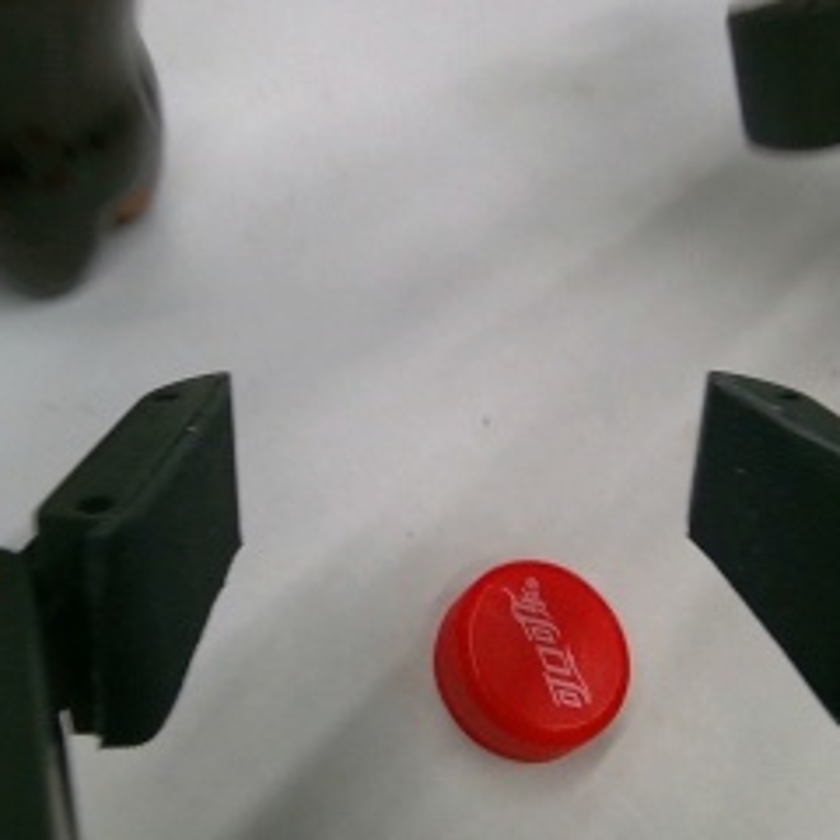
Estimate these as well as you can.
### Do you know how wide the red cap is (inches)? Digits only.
1.2

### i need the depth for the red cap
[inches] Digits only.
4.7

